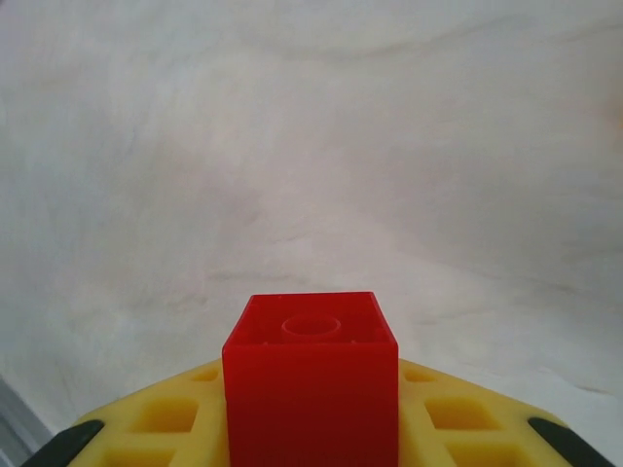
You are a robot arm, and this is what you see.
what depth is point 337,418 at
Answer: 2.5 inches
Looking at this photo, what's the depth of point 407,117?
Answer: 10.6 inches
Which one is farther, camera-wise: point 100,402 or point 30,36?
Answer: point 30,36
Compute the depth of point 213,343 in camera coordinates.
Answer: 10.7 inches
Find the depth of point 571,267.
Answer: 8.7 inches
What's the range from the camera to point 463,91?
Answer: 10.3 inches
